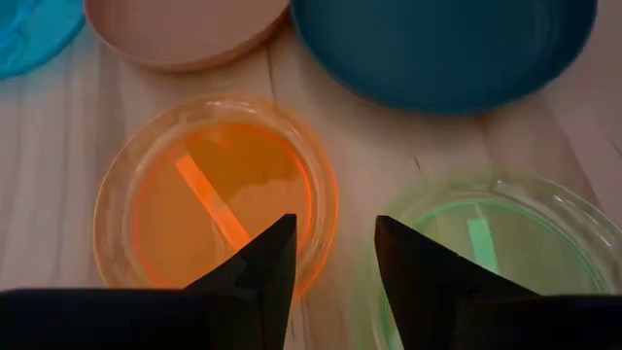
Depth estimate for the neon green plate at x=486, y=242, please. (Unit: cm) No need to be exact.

Around 18 cm

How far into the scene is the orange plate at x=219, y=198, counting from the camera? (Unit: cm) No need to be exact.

Around 20 cm

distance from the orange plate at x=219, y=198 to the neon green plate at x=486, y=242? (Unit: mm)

Around 166 mm

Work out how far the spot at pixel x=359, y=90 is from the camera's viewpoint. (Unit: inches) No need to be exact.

Around 8 in

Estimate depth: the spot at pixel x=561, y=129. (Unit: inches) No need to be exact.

Around 8 in

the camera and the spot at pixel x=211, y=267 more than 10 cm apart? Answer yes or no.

Yes

